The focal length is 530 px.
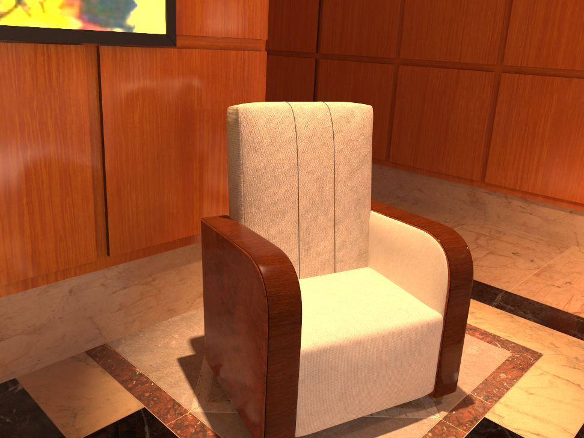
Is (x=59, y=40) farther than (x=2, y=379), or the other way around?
(x=2, y=379)

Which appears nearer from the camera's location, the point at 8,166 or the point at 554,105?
the point at 8,166

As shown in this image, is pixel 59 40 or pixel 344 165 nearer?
pixel 59 40

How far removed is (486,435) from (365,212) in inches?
32.9

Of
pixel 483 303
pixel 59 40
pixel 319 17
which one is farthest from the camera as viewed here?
pixel 319 17

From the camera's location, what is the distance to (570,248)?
340cm

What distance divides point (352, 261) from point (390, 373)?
0.46 metres

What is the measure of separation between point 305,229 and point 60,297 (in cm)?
91

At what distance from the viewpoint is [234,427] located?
169 centimetres

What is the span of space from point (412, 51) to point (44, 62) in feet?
9.60

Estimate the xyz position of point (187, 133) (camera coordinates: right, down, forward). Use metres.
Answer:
(-0.41, -0.33, 2.08)

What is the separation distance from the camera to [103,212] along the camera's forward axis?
6.34 ft

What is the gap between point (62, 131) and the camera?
173 centimetres

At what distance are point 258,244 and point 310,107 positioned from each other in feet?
1.84

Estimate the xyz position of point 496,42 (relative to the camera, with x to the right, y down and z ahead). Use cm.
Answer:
(135, -117, 348)

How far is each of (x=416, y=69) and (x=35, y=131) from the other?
117 inches

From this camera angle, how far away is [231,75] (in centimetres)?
216

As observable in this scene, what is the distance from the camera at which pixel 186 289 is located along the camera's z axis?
233cm

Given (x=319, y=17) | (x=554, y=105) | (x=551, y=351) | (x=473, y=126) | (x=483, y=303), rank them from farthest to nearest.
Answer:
(x=319, y=17) → (x=473, y=126) → (x=554, y=105) → (x=483, y=303) → (x=551, y=351)

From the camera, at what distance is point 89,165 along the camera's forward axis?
183 centimetres

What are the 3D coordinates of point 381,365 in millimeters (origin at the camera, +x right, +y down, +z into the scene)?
(269, 442, 1626)

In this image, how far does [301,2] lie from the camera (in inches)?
179

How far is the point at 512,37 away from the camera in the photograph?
3408 mm
